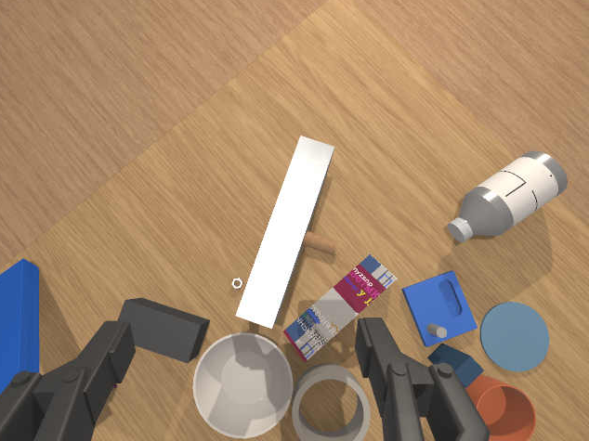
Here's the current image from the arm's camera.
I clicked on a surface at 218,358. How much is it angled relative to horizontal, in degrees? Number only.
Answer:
45
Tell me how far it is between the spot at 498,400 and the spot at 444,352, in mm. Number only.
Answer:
98
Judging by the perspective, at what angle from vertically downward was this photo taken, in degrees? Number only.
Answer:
8
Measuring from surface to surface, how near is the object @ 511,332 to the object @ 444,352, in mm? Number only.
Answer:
40
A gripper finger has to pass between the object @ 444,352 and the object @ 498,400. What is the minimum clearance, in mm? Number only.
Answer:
28
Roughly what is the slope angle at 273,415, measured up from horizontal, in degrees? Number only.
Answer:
59
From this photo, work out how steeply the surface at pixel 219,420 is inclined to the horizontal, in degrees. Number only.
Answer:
59
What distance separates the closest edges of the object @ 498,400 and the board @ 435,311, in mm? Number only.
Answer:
54
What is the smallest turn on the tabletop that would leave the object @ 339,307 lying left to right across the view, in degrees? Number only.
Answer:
41
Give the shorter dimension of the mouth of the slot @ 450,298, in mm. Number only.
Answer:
18
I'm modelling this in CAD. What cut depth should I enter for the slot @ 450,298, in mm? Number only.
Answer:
7
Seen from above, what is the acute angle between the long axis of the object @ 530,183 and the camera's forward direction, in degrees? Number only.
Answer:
59
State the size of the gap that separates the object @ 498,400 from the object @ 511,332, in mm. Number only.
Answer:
18
